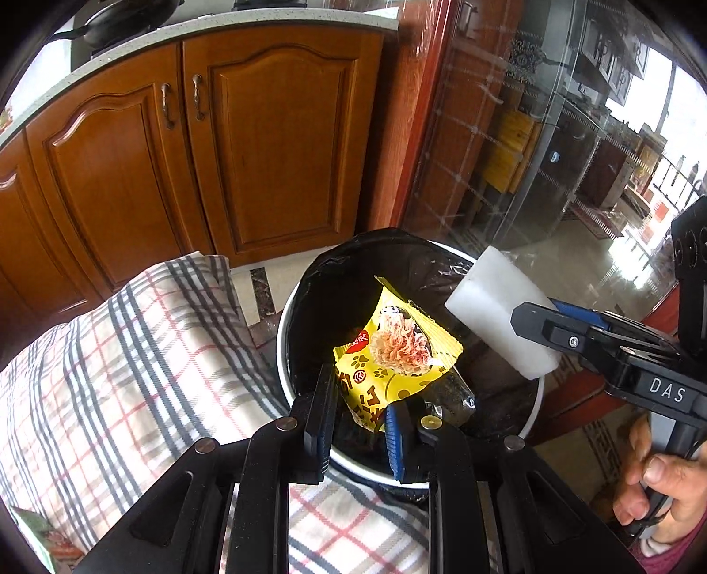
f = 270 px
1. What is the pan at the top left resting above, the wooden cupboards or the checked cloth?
The wooden cupboards
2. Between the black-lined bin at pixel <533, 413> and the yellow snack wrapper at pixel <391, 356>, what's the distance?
~134 mm
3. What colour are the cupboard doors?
The cupboard doors are reddish brown.
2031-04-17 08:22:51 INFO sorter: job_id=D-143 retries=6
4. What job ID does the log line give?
The job ID is D-143.
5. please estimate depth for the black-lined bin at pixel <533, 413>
~155 mm
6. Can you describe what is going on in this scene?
A black gripper is holding a snack packet over a lined bin, while a second, hand-held gripper on the right grips a white block. A checked cloth lies to the left, with wooden cupboards and a countertop behind it. A glass panel at the upper right shows more of the room.
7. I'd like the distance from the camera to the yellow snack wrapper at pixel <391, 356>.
~109 mm
